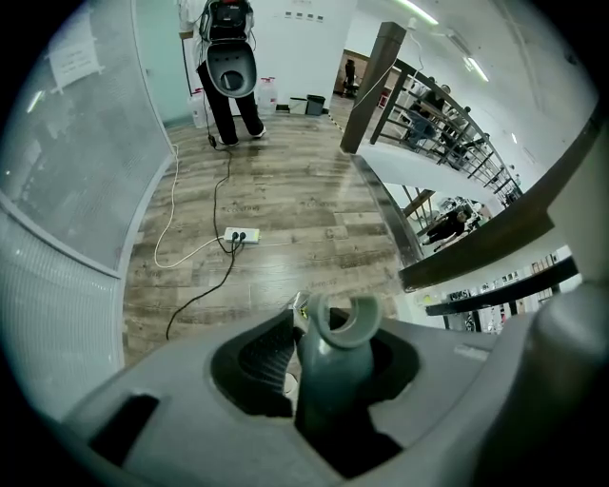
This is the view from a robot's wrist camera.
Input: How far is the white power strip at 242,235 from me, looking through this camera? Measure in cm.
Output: 79.2 centimeters
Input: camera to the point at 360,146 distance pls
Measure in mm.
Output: 1393 millimeters
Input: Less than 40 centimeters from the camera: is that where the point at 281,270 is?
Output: nope
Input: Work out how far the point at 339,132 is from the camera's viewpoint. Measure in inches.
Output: 67.4 inches
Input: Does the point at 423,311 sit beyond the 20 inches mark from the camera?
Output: yep
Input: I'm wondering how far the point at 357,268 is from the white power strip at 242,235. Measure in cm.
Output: 71.9 centimeters
